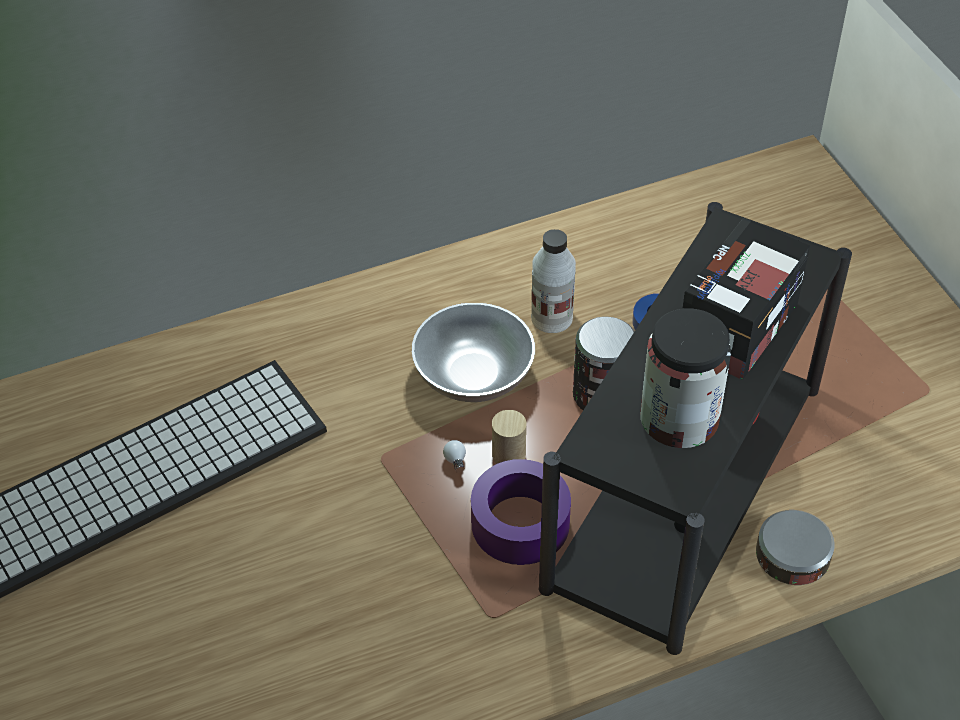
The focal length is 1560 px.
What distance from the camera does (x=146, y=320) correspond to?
10.872 ft

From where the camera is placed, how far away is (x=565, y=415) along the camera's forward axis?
6.309 ft

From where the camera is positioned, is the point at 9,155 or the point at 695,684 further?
the point at 9,155

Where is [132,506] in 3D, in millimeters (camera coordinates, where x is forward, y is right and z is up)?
(1821, -406, -171)

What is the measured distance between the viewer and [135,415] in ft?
6.336

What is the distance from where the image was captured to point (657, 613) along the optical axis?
1718 mm

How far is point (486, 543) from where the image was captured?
1.777 meters

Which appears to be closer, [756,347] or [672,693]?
[756,347]

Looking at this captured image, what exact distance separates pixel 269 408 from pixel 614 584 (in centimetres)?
48.4

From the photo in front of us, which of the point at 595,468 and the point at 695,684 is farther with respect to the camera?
the point at 695,684

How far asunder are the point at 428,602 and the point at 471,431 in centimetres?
24.7

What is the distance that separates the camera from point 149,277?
11.142 ft

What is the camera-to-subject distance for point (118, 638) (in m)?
1.725

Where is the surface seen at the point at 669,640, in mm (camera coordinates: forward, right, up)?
(1688, 205, -304)

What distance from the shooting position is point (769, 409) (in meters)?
1.904

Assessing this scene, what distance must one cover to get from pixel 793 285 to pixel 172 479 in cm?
75.6

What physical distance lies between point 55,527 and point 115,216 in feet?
5.989
